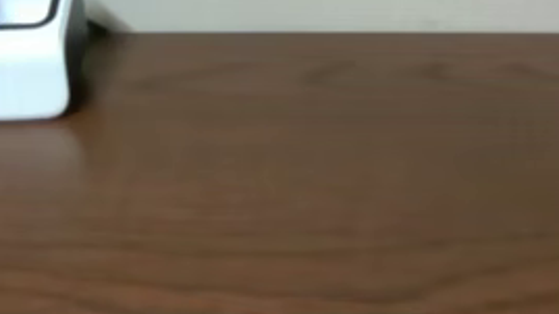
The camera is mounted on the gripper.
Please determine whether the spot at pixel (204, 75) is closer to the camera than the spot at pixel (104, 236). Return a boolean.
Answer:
False
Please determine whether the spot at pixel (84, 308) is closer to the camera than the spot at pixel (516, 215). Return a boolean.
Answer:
True
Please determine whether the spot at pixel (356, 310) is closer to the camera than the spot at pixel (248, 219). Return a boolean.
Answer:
True
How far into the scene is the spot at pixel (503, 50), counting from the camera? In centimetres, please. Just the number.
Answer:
56.0
